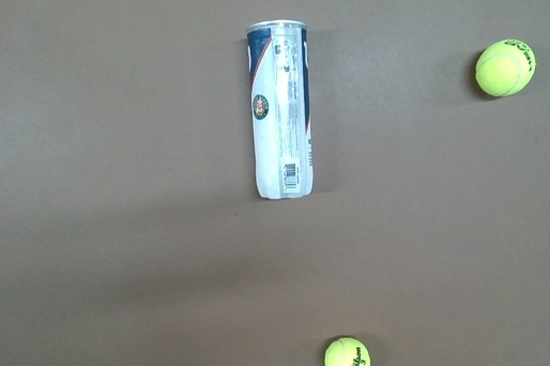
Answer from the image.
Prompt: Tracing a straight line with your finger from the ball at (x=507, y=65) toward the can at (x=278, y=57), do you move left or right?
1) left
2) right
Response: 1

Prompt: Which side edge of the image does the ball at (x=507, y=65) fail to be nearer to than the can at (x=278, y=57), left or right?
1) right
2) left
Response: 2

